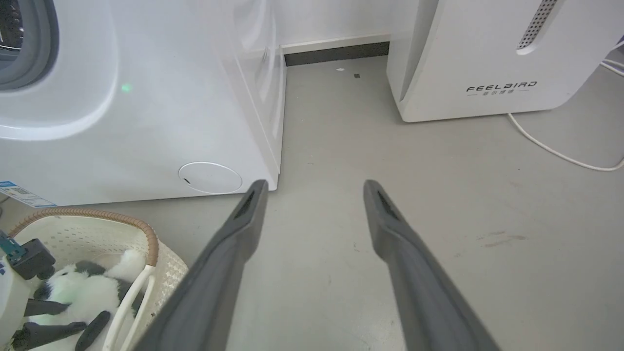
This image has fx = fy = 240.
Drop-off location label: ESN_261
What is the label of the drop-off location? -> The drop-off location label is ESN_261.
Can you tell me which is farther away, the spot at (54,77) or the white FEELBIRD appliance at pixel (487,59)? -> the white FEELBIRD appliance at pixel (487,59)
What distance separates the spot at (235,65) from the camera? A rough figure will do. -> 31 cm
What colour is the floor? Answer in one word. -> Grey
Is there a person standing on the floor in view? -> No, nobody is there.
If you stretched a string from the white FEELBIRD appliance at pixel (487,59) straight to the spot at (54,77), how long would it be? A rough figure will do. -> 68 cm
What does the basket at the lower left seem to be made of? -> The basket seems to be made of woven material.
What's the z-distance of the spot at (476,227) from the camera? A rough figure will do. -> 43 cm
